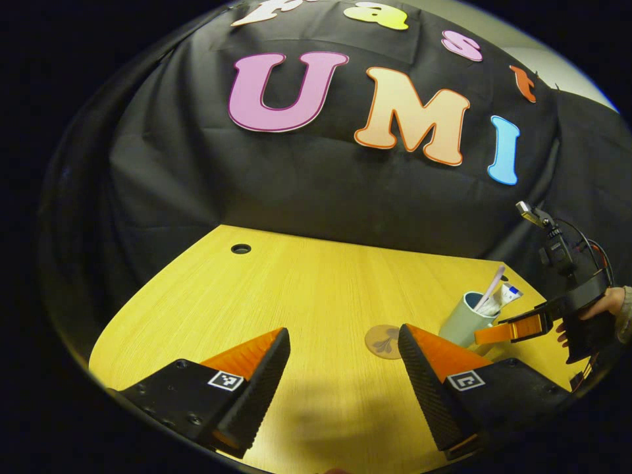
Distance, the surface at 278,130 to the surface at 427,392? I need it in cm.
~58.1 cm

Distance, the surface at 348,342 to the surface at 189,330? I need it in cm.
~24.9 cm

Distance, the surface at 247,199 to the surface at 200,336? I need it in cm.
~42.6 cm

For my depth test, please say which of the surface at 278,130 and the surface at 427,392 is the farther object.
The surface at 278,130, by depth.

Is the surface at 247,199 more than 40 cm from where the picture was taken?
yes

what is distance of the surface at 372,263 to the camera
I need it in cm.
I'd estimate 53.0 cm.

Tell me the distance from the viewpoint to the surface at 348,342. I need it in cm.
28.3 cm or so.

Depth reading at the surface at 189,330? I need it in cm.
I'd say 25.3 cm.

